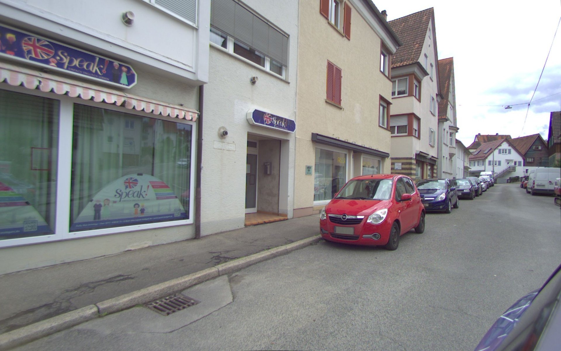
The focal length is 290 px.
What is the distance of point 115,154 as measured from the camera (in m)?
5.26

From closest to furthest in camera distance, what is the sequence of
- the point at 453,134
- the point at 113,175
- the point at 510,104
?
the point at 113,175 → the point at 510,104 → the point at 453,134

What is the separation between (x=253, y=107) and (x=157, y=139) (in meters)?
2.73

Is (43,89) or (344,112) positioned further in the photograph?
(344,112)

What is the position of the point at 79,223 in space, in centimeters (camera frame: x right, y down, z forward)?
(-321, 80, 470)

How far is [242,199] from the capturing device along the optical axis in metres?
9.38

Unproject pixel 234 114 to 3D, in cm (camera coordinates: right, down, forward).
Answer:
(-107, -140, 732)

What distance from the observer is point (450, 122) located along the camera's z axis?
1368 inches

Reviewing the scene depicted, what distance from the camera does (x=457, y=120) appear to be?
1512 inches

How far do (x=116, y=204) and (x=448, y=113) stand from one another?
34919 millimetres

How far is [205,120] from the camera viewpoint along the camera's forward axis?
261 inches

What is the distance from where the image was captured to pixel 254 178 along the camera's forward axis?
10.1m

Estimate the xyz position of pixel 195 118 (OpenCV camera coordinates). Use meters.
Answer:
(-1.80, -1.14, 6.42)

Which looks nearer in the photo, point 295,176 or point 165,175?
point 165,175

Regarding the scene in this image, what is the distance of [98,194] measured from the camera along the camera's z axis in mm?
4925

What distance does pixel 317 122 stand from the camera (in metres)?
10.5

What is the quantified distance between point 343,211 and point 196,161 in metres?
3.35

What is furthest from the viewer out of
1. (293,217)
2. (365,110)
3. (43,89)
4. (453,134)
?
(453,134)

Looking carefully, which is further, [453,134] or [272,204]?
[453,134]

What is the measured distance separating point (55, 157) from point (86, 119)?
0.78 metres

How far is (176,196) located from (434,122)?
89.4 ft

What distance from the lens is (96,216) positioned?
489cm

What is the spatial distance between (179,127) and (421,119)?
21.8m
